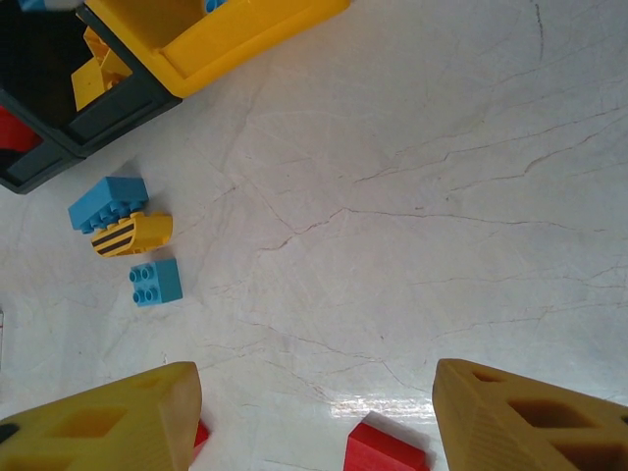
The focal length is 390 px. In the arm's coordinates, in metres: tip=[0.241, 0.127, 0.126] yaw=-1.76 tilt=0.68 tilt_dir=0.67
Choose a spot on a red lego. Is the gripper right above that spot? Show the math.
Red lego: pixel (374, 450)
Spot straight below the gripper: (437, 299)
Offset right in the picture ≈ -0.029 m
Offset up in the picture ≈ -0.080 m
Picture right, in the arm's axes = (cos(yaw), sin(yaw)) = (cos(-1.76), sin(-1.76)) = (-0.188, -0.982)
Picture up, in the arm's axes = (-sin(yaw), cos(yaw)) = (0.982, -0.188)
Move = offset right * picture right + offset up * picture up = -0.029 * (-0.188, -0.982) + (-0.080) * (0.982, -0.188) = (-0.073, 0.044) m
Goal = tip + move = (0.241, 0.127) + (-0.073, 0.044) = (0.168, 0.171) m
Distance to move = sqrt((-0.073)^2 + 0.044^2) = 0.085 m
Lined up (within 0.02 m)? 0.085 >= 0.02, so no
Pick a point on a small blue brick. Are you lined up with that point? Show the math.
Small blue brick: pixel (155, 280)
Spot straight below the gripper: (437, 299)
Offset right in the picture ≈ -0.197 m
Offset up in the picture ≈ -0.001 m
Picture right, in the arm's axes = (cos(yaw), sin(yaw)) = (cos(-1.76), sin(-1.76)) = (-0.188, -0.982)
Picture up, in the arm's axes = (-sin(yaw), cos(yaw)) = (0.982, -0.188)
Move = offset right * picture right + offset up * picture up = -0.197 * (-0.188, -0.982) + (-0.001) * (0.982, -0.188) = (0.036, 0.194) m
Goal = tip + move = (0.241, 0.127) + (0.036, 0.194) = (0.277, 0.321) m
Distance to move = sqrt(0.036^2 + 0.194^2) = 0.197 m
Lined up (within 0.02 m)? 0.197 >= 0.02, so no
